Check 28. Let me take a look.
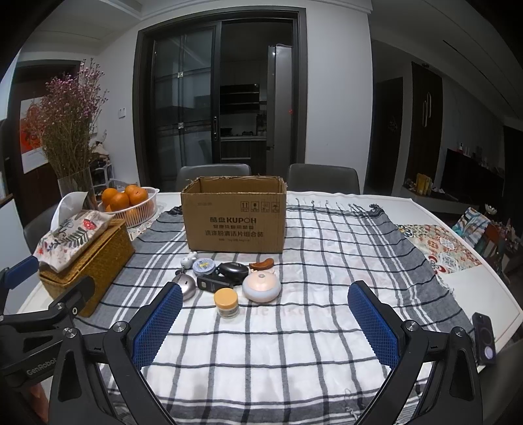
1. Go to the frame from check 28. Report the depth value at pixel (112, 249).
About 36.2 centimeters
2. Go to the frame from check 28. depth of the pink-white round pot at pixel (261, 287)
About 33.9 centimeters
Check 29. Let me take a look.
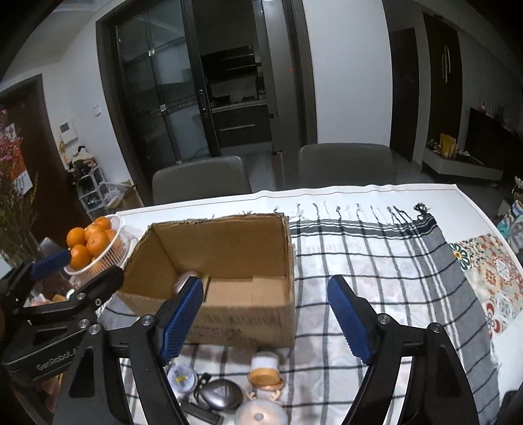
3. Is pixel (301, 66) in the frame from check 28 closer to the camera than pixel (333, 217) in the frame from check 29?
No
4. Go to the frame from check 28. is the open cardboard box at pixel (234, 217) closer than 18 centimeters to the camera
No
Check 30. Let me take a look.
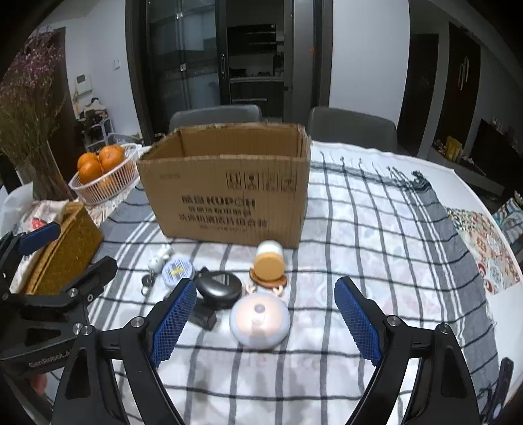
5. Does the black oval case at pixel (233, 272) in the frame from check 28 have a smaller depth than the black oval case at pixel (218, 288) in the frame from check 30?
No
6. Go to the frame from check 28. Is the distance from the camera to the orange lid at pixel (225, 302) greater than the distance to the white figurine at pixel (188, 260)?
No
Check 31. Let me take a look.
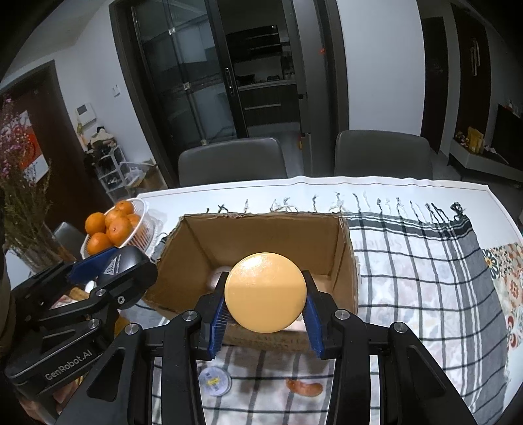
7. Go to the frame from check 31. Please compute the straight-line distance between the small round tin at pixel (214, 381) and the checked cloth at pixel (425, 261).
About 43.2 centimeters
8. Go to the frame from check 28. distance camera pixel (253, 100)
About 312.7 centimeters
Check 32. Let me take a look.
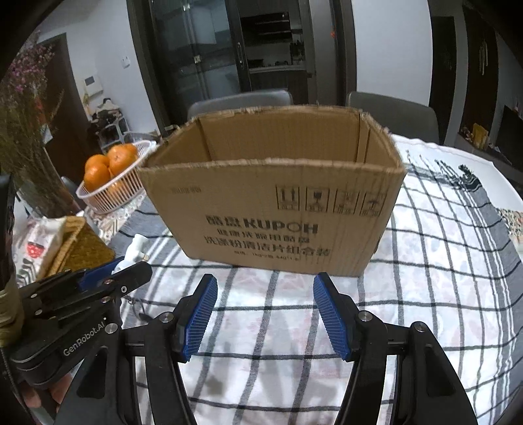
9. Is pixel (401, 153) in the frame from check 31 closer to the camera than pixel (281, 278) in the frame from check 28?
No
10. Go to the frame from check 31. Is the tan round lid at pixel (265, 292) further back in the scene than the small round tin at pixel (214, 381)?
No
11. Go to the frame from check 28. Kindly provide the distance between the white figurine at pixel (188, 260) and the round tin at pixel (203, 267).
About 4.1 centimeters
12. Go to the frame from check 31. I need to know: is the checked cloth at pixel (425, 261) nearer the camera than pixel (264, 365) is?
No
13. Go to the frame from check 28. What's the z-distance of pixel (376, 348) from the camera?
About 6.8 centimeters
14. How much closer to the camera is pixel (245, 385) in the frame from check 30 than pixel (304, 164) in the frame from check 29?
44.8 centimeters
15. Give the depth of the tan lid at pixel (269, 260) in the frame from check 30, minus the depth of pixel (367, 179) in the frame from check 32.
12.7 centimeters
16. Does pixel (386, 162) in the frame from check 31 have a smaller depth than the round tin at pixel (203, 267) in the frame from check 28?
No
